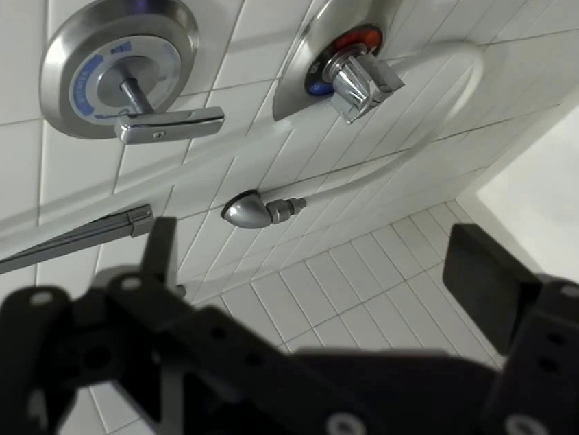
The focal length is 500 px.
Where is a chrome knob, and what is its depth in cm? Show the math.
Pixel: (364, 79)
Endpoints: (337, 54), (377, 105)
Size in the image = √((377 - 337)² + (105 - 54)²) = 65 px
Real size ≈ 6.6 cm
Distance = focal length × real size / size in the image = 500 × 6.6 / 65 = 50.8 cm
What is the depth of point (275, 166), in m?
0.657
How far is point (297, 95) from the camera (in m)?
0.519
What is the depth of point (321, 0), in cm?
43.2
